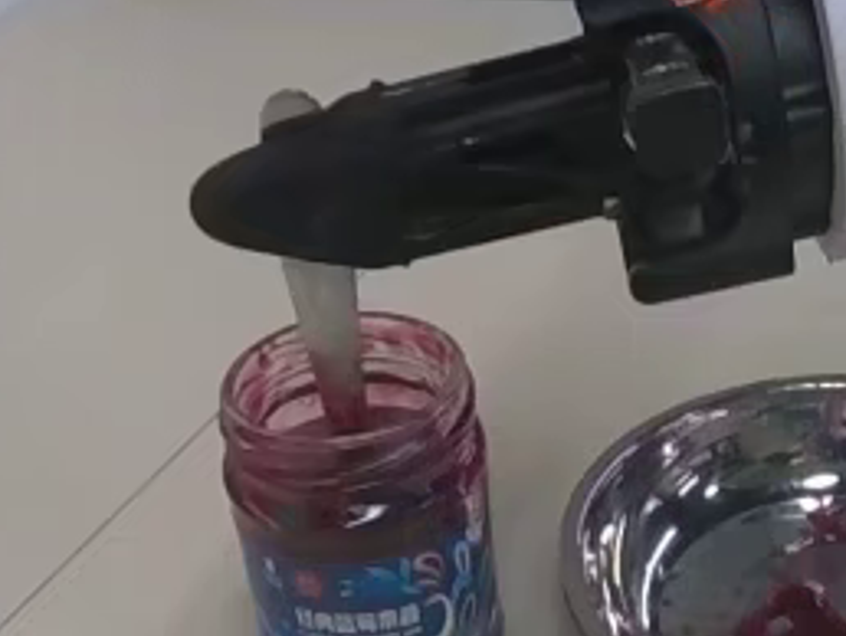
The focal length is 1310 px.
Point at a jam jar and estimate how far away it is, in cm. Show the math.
Position in the image: (362, 519)
Endpoints: (244, 545), (486, 497)
Size in pixels = √((486 − 244)² + (545 − 497)²) = 247 px
Actual size ≈ 5.1 cm
Distance = focal length × actual size / size in pixels = 1310 × 5.1 / 247 = 27.0 cm
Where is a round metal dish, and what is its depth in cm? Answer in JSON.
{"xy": [768, 486], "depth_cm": 31.9}
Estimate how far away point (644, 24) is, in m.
0.198
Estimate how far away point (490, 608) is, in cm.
28.9
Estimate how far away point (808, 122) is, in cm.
20.0
